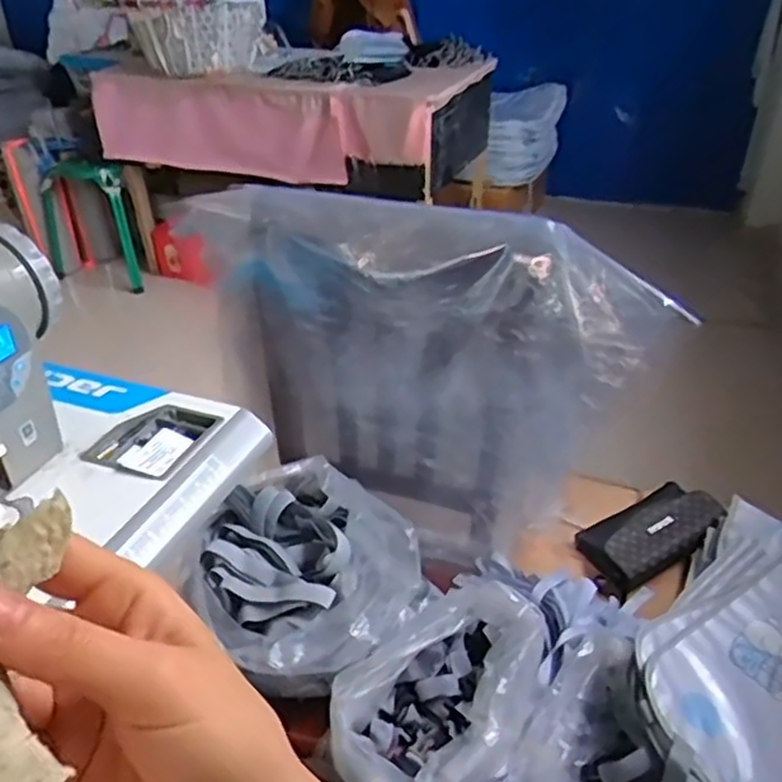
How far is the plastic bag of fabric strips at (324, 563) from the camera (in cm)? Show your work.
Opposite edges: (239, 668), (401, 514)
Real span ≈ 27.3 cm
Span in pixels = √((401 - 239)² + (668 - 514)²) = 224 px
Focal length ≈ 750 px
Distance from the camera = focal length · real span / span in pixels = 750 · 27.3 / 224 = 91.4 cm
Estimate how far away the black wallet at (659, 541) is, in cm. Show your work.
Opposite edges: (597, 575), (719, 502)
Real span ≈ 21.6 cm
Span in pixels = √((719 - 597)² + (575 - 502)²) = 142 px
Distance from the camera = focal length · real span / span in pixels = 750 · 21.6 / 142 = 114.1 cm
